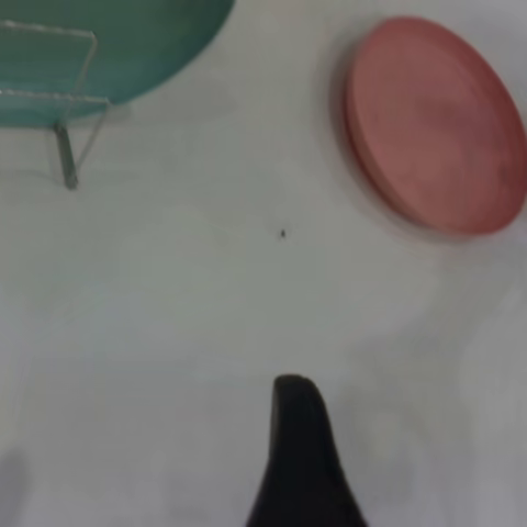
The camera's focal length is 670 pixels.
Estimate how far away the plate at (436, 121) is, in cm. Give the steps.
Actual span ≈ 14.3 cm
Edges: (372, 30), (498, 231)
Span in the image = √((498 - 372)² + (231 - 30)²) = 237 px
Depth = focal length · actual span / span in the image = 670 · 14.3 / 237 = 40.4 cm
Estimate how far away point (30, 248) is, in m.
0.289
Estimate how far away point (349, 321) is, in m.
0.354
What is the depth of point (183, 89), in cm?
34.3
